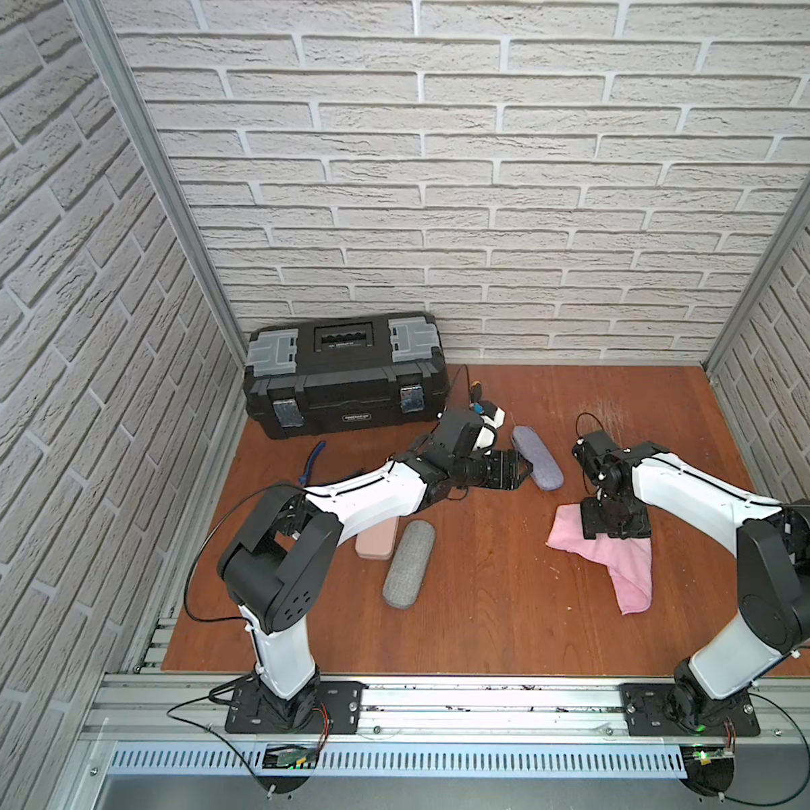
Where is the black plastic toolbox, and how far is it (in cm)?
(320, 379), 97.2 cm
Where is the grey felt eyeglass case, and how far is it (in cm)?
(410, 560), 87.2 cm
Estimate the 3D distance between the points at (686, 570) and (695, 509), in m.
0.411
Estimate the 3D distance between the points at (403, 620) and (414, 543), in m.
0.131
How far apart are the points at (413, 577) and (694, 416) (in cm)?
74.1
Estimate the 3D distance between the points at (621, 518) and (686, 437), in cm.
43.3
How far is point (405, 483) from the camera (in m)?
0.631
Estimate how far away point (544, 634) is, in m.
0.833
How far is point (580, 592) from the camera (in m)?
0.878
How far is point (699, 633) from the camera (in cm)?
83.5
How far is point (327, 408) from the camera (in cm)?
100.1
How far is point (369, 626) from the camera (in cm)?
83.6
